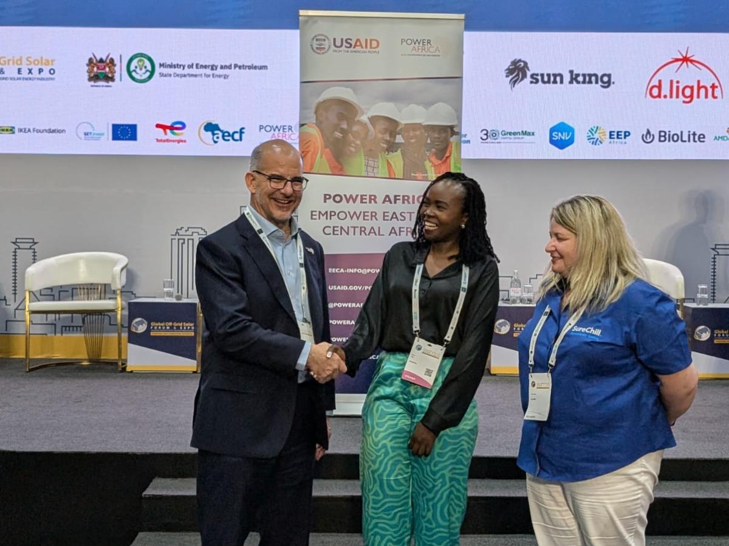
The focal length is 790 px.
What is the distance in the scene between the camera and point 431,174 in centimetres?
435

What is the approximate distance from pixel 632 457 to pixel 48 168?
20.0ft

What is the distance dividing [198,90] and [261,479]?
16.1ft

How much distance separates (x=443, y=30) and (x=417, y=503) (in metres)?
2.85

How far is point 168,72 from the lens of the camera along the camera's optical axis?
21.5 feet

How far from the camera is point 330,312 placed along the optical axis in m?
4.46

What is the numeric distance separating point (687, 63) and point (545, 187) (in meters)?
1.52

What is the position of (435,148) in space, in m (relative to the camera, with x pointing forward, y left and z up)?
(4.35, -0.39, 0.68)

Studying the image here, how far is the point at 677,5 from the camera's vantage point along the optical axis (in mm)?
6734

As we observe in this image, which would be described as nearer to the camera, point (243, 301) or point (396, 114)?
point (243, 301)

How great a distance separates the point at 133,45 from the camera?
6.60m

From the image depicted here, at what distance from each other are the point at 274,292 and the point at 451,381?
581mm

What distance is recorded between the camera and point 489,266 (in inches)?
96.5

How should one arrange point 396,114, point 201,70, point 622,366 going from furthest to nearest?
point 201,70, point 396,114, point 622,366

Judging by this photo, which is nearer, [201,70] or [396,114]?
[396,114]

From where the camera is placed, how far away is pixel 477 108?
261 inches

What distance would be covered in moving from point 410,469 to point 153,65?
16.9ft

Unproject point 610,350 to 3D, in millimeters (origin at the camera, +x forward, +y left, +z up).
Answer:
(2027, -629, -198)

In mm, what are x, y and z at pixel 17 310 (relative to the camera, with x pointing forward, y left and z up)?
(7004, 3063, -336)

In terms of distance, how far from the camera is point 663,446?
2078 mm

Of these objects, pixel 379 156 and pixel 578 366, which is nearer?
pixel 578 366

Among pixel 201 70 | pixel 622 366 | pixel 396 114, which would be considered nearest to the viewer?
pixel 622 366

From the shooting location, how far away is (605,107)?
6605 millimetres
